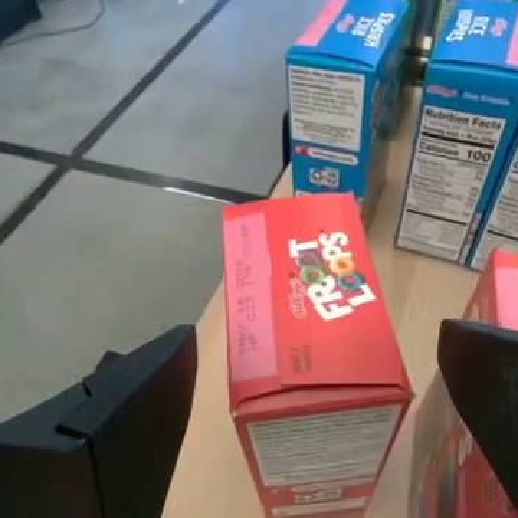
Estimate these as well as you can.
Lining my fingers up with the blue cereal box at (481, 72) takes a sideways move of 3 inches right.
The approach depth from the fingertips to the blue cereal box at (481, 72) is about 5 inches.
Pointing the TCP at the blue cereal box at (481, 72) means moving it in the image up.
